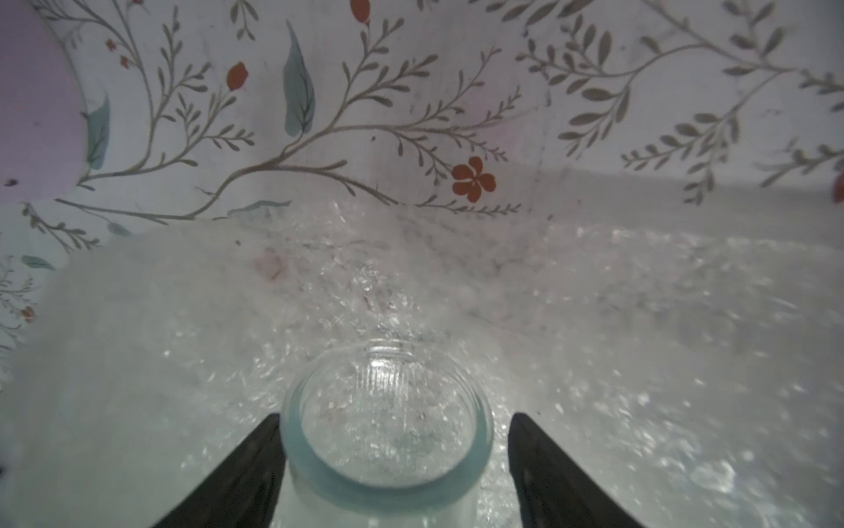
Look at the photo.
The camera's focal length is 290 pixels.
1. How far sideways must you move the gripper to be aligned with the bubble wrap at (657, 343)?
right by 9.2 centimetres
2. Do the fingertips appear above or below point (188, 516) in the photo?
above
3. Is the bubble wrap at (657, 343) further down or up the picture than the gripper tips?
up
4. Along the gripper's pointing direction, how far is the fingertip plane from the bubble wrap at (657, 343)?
1.9 centimetres
